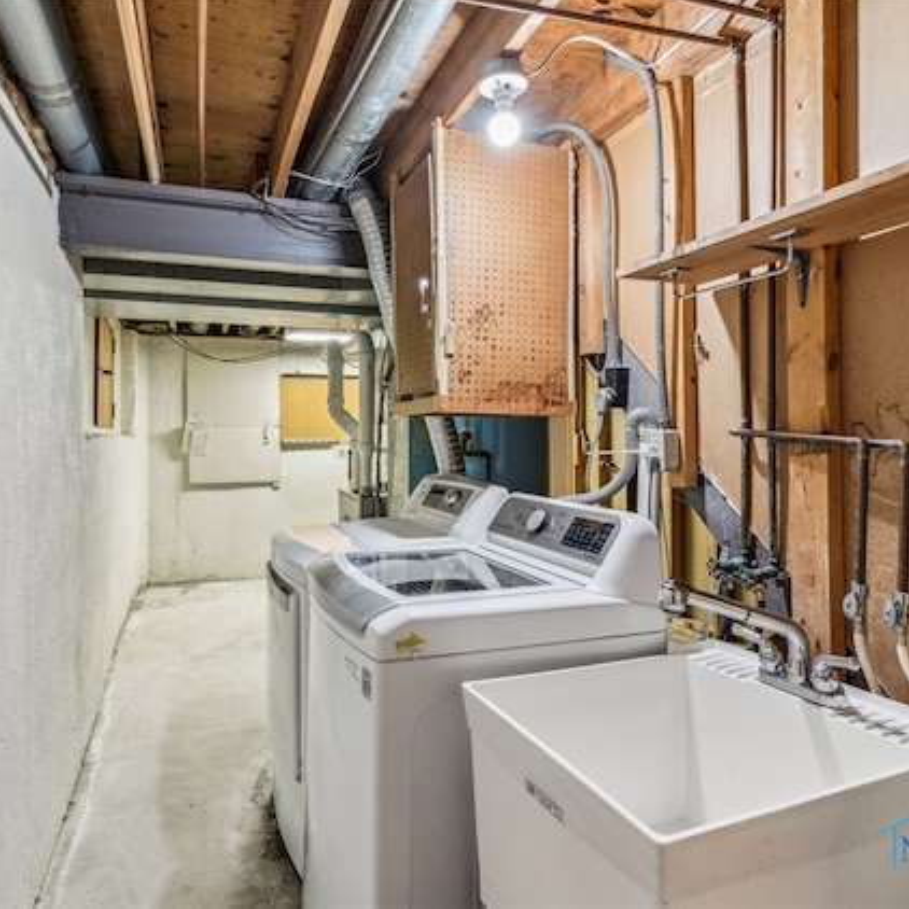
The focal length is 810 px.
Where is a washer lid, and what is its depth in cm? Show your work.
Pixel: (403, 580)
Endpoints: (313, 589), (543, 578)
Size in the image = sqrt((543 - 313)^2 + (589 - 578)^2) = 230 px
Physical size: about 46.0 cm
Distance = focal length * physical size / size in the image = 810 * 46.0 / 230 = 162.0 cm
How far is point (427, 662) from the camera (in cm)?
135.2
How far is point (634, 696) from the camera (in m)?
1.38
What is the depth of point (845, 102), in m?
1.45
